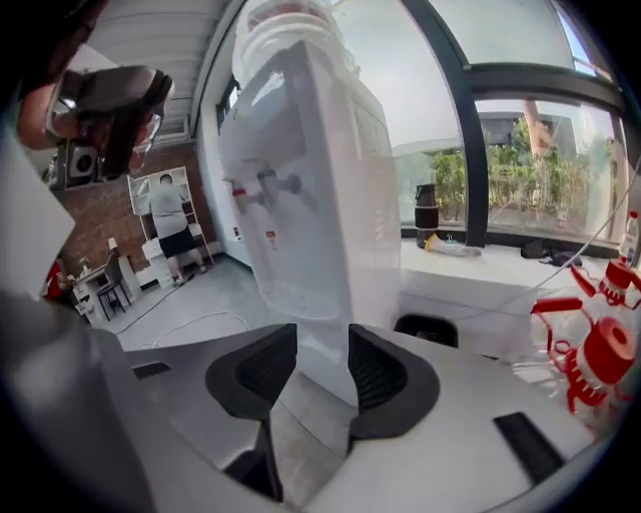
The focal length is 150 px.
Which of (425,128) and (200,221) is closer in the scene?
(425,128)

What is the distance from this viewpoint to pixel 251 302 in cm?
111.4

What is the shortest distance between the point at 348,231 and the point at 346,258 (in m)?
0.030

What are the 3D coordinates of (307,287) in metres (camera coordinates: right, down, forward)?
(-0.026, 0.065, 0.285)

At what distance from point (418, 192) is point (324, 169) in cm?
48.4

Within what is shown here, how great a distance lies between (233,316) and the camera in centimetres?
96.8

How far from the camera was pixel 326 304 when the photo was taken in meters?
0.258

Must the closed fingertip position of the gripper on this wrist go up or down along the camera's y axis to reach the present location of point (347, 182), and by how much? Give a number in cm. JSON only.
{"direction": "up", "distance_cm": 13.2}

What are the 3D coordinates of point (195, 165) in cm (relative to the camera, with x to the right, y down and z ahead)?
(-243.3, -169.1, 219.9)

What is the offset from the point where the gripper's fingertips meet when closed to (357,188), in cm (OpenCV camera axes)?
(5.1, -13.3, 7.2)

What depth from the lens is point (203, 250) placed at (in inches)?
92.72

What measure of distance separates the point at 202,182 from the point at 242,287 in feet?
7.741

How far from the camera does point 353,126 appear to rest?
0.536 feet

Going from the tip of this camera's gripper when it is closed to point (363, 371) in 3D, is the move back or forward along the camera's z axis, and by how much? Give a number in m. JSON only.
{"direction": "back", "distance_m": 0.030}

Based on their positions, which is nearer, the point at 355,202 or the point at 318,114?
the point at 318,114

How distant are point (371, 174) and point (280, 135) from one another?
5.50 inches

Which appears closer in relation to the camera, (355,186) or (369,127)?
(355,186)

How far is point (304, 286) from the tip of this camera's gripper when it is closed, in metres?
0.185

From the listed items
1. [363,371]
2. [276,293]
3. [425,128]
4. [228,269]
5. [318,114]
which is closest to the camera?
[363,371]

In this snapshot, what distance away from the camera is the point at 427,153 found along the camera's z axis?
0.510 m

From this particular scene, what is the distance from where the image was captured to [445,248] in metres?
0.452

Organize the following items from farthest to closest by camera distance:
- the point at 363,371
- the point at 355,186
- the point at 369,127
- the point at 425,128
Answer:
the point at 425,128, the point at 369,127, the point at 355,186, the point at 363,371

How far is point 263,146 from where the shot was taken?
0.193 m

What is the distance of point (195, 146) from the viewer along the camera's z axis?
2076mm

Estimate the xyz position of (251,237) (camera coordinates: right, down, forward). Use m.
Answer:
(-0.166, -0.036, 0.342)

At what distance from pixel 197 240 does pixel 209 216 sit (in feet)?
2.326

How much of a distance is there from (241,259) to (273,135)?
184.4 cm
